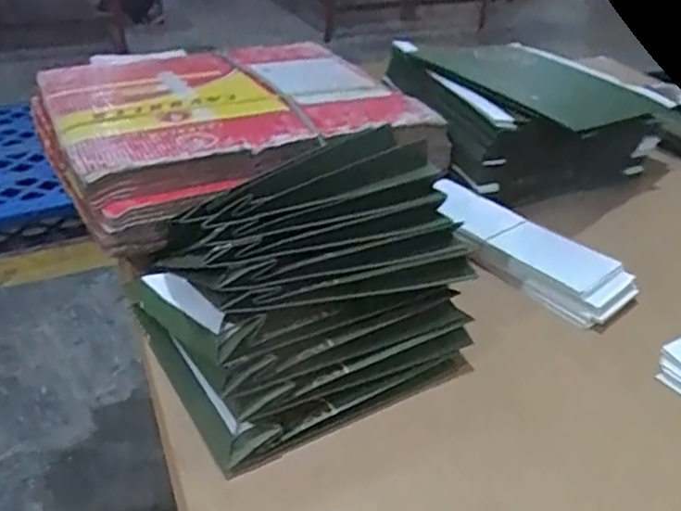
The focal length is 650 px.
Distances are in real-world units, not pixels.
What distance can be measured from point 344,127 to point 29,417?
1.03 meters

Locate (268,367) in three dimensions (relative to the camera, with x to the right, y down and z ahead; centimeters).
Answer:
(-6.4, 9.9, 57.0)

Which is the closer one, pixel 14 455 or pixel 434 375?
pixel 434 375

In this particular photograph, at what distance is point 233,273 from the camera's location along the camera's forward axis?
1.879 ft

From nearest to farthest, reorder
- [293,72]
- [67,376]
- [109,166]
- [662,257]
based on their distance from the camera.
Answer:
1. [109,166]
2. [662,257]
3. [293,72]
4. [67,376]

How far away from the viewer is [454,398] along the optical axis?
0.64 metres

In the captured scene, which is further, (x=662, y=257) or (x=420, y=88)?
(x=420, y=88)

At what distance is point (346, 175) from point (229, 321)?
0.20 meters

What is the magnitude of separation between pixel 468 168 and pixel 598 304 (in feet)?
0.88

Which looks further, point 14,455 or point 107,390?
point 107,390

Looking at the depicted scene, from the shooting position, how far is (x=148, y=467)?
1.34m

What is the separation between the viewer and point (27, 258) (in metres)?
1.85

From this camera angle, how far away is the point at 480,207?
34.12 inches

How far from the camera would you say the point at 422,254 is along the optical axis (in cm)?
64.4

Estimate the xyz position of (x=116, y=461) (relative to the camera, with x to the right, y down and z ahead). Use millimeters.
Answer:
(-479, 440, 1385)

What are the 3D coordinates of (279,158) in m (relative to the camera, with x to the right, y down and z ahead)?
(-0.076, -0.121, 0.805)

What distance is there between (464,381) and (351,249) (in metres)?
0.18

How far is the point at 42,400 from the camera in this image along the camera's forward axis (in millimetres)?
1443

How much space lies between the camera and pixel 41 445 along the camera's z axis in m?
1.37

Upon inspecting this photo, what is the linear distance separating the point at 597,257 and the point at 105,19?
2265mm

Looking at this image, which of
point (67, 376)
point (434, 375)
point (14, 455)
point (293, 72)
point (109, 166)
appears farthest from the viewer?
point (67, 376)

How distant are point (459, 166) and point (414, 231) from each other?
0.32m

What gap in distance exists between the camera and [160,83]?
968 mm
